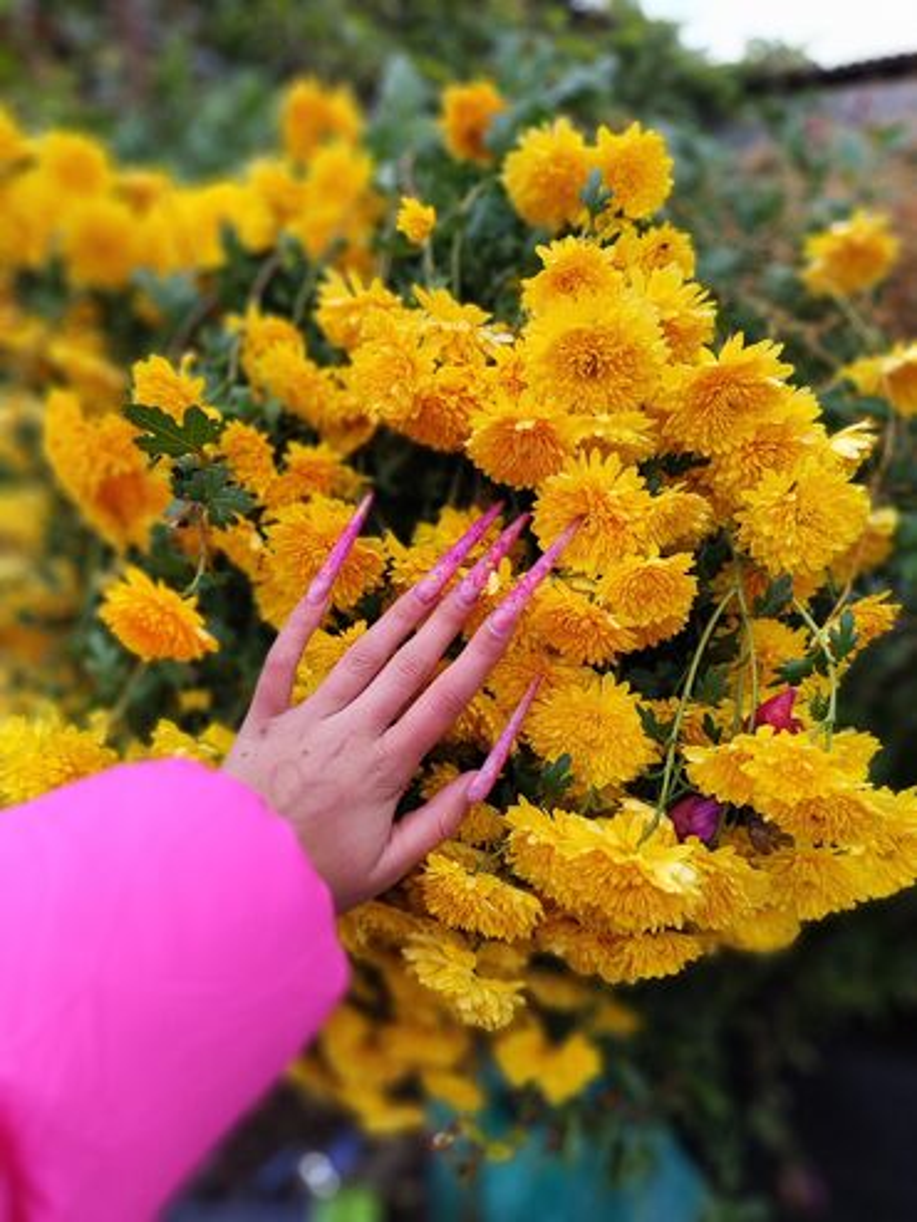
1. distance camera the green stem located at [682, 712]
24.7 in
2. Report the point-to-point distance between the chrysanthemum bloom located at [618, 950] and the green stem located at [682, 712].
3.4 in
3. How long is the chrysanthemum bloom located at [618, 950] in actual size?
2.2 in
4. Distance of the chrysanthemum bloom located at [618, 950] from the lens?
24.5 in
